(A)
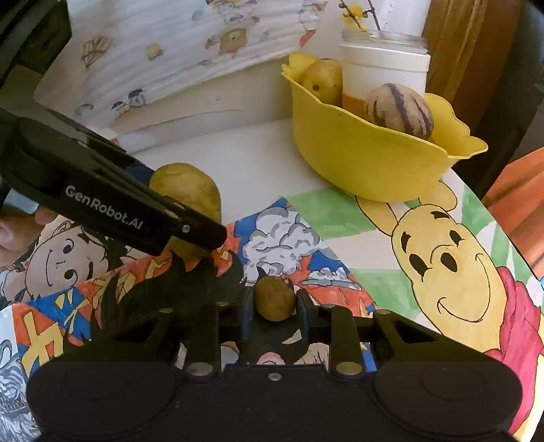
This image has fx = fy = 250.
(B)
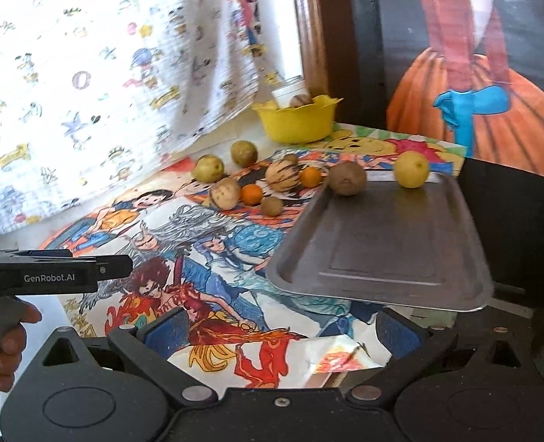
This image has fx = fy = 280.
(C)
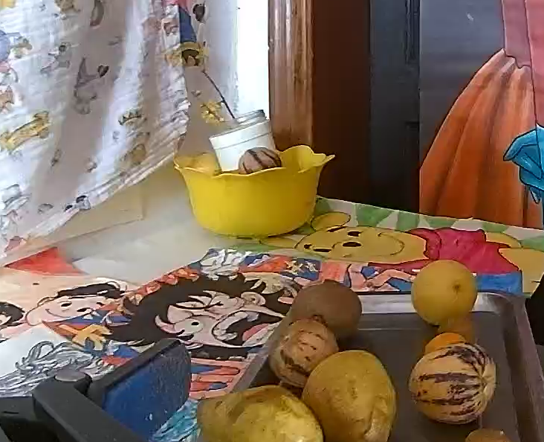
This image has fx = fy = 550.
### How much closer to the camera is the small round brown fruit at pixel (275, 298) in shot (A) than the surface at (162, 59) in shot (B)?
305 millimetres

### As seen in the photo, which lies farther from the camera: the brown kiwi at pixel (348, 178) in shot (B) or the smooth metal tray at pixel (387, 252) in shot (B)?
the brown kiwi

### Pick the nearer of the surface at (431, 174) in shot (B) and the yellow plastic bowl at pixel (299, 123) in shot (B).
the surface at (431, 174) in shot (B)

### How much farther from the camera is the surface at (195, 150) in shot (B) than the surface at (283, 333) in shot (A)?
468 millimetres

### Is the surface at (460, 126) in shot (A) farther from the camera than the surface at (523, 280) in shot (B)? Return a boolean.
false

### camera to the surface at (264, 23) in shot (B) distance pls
672 millimetres

